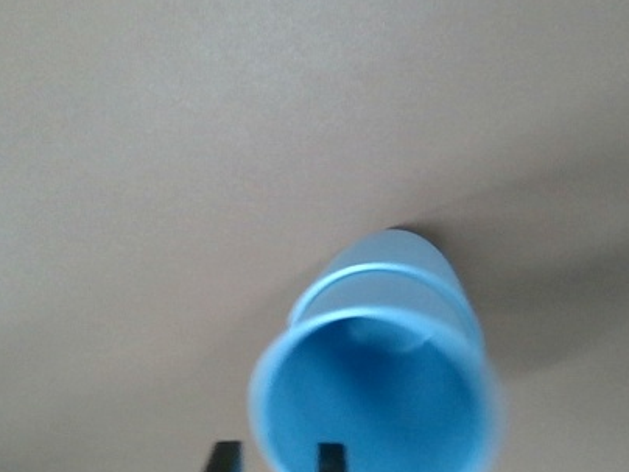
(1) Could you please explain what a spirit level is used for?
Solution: A spirit level is used to check whether a surface is perfectly horizontal or vertical.
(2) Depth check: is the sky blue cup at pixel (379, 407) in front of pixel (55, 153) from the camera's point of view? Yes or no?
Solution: yes
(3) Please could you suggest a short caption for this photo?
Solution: Blue cup near a gripper
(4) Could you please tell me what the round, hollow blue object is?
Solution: It looks like a light blue cup with its open end facing the camera.
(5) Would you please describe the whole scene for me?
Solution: A light blue cup is on a plain greyish surface, with its open end towards the camera and a soft shadow beside it. Two dark tips, probably the gripper's, are visible at the bottom edge. The picture is somewhat blurry, and nothing else stands out.
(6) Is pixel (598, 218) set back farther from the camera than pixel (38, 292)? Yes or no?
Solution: no
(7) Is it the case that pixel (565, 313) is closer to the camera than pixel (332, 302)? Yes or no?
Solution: no
